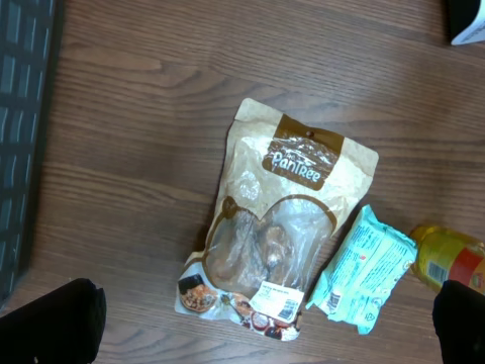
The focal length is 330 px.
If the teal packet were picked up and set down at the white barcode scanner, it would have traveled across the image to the right.
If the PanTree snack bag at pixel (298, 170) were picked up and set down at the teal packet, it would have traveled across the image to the right.
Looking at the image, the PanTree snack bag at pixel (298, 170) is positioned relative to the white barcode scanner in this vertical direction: down.
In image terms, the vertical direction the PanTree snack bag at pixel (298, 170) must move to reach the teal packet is down.
